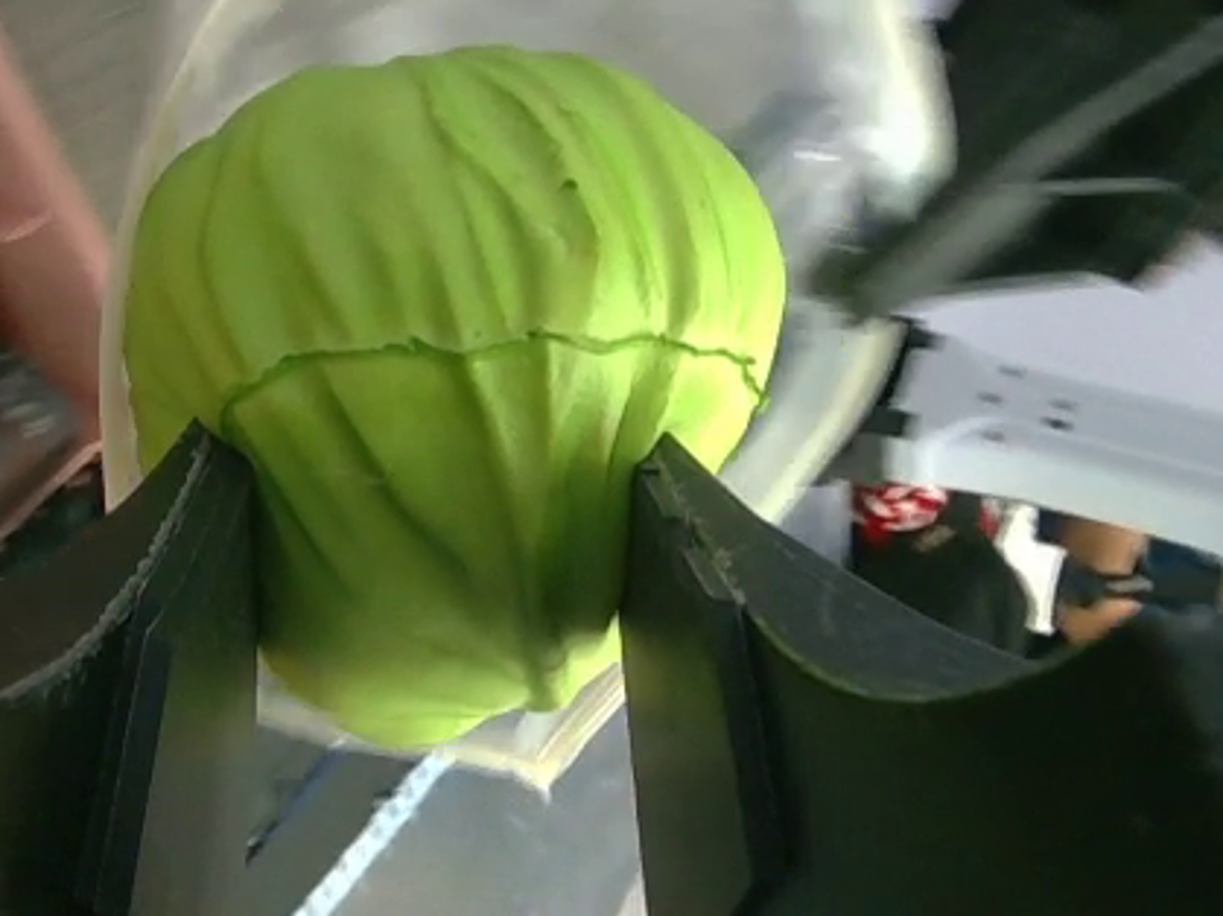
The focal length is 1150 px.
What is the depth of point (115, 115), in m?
0.34
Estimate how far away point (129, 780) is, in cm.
7.7
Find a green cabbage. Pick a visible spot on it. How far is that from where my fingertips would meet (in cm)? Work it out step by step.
Where the fingertips would meet: pixel (443, 435), depth ≈ 14.9 cm
Green cabbage: pixel (445, 281), depth ≈ 12.0 cm
Forward = object depth - fingertip depth = 12.0 - 14.9 = -2.9 cm
Right of the fingertips ≈ 0.1 cm
Down from the fingertips ≈ -2.0 cm
Distance = √(forward² + right² + down²) = √((-2.9)² + 0.1² + (-2.0)²) = 3.5 cm
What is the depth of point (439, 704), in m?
0.13
